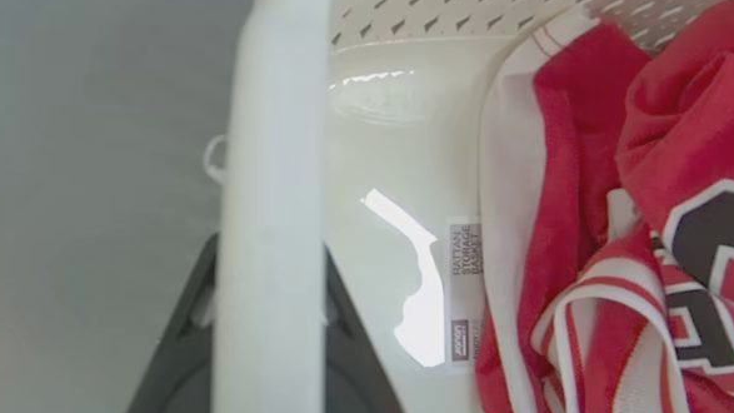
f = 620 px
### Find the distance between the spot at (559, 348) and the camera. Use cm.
17.8 cm

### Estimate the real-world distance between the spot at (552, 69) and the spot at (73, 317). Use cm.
18.4 cm

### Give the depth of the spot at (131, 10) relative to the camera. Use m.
0.216 m

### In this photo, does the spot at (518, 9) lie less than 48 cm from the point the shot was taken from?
Yes

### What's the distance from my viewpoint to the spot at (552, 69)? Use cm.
19.9 cm

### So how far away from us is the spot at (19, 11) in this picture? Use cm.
20.4 cm

